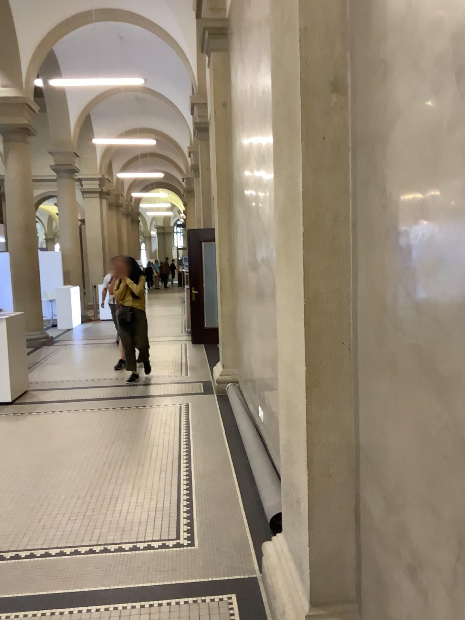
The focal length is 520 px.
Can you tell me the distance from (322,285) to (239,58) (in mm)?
3382

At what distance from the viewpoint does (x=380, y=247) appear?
1562mm

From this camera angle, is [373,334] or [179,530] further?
[179,530]

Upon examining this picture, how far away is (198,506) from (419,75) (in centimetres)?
282

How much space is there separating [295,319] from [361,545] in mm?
850

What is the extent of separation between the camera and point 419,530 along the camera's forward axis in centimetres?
136

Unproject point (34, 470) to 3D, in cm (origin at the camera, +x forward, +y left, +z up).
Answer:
(390, 151, -122)

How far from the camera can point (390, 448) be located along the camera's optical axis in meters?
1.54

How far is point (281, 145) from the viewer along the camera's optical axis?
2070mm

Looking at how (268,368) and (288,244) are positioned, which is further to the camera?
(268,368)

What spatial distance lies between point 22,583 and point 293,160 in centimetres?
238

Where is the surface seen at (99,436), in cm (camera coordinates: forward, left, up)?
(461, 120, -114)

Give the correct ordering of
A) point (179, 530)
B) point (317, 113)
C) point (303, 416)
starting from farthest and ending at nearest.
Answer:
point (179, 530)
point (303, 416)
point (317, 113)

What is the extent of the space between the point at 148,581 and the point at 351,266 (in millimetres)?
1848

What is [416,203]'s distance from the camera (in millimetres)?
1304

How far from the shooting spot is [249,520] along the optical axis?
3094 mm

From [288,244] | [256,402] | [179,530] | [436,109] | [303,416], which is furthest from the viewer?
[256,402]

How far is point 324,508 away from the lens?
75.3 inches

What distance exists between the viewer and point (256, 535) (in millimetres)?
2920

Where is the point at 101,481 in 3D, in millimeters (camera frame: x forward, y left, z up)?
(3670, 938, -1237)

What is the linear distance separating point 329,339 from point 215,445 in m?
2.75

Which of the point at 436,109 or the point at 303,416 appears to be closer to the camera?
the point at 436,109

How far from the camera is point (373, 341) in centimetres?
166
